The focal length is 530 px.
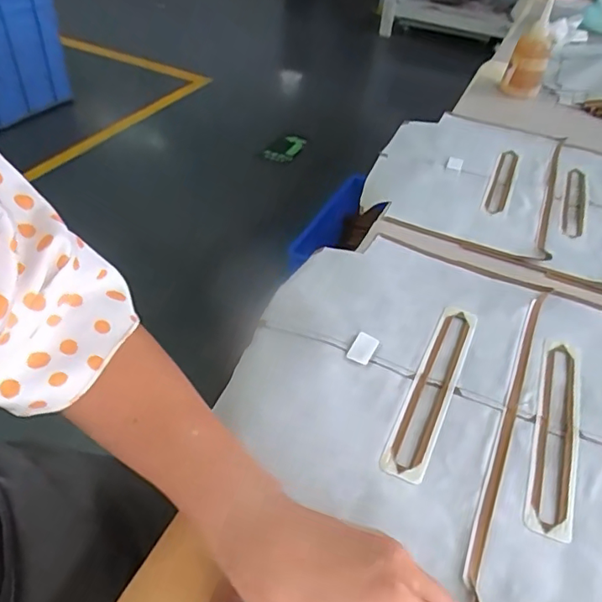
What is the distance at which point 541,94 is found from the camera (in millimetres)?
932

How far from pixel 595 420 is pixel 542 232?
264 millimetres

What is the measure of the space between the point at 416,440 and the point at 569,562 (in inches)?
4.91

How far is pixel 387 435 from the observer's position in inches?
15.64

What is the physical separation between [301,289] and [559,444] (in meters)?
0.26

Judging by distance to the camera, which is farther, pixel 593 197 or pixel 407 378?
pixel 593 197

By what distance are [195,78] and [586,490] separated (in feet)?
8.32

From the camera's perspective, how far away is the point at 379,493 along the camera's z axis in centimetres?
36.1

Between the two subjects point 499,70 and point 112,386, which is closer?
point 112,386

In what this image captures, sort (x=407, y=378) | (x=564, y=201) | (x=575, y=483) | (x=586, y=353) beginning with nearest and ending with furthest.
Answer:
(x=575, y=483)
(x=407, y=378)
(x=586, y=353)
(x=564, y=201)

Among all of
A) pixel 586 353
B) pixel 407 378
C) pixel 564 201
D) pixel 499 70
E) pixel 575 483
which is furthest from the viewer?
pixel 499 70

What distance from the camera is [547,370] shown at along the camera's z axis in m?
0.47

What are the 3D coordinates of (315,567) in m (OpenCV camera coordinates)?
(0.007, 0.130, 0.253)

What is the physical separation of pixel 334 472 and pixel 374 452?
3.5cm

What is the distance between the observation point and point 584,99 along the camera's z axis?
94.6 centimetres

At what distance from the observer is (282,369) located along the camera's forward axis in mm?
447

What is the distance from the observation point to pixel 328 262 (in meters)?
0.56

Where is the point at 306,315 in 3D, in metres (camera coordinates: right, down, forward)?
(0.005, 0.014, 0.490)

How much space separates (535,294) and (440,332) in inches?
4.86

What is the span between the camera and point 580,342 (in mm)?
492

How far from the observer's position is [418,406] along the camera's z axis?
0.42 metres

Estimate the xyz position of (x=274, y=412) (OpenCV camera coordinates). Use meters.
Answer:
(-0.021, 0.088, 0.413)

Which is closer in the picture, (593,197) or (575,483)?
(575,483)
